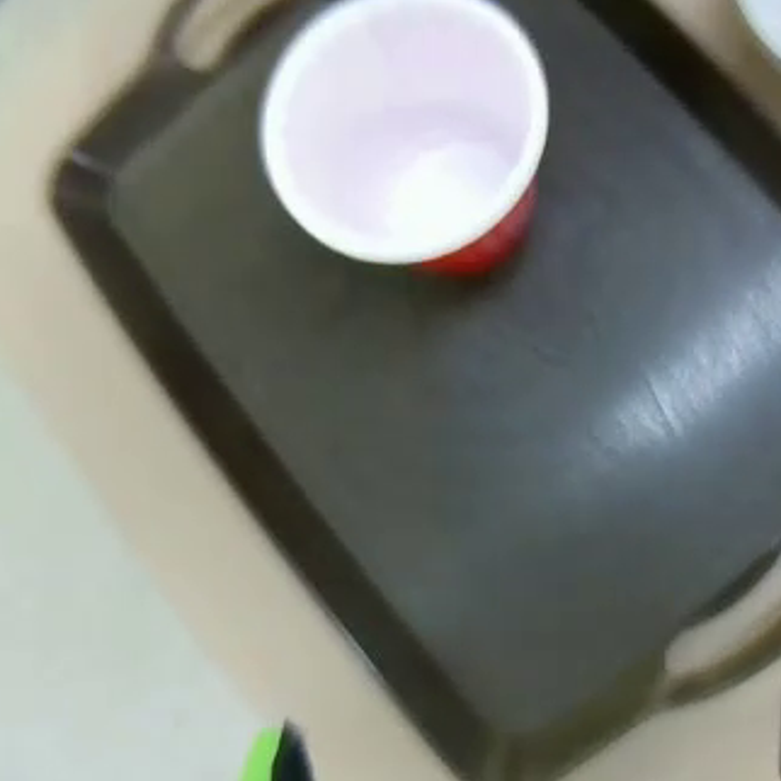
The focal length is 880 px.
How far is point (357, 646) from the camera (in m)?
0.377
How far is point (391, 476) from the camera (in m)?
0.380
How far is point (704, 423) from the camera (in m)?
0.370
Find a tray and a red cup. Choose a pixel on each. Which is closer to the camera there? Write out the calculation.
Tray: pixel (529, 469), depth: about 37.6 cm
Red cup: pixel (406, 105), depth: about 33.4 cm
Comparison: 33.4 < 37.6
Closer to the camera: red cup
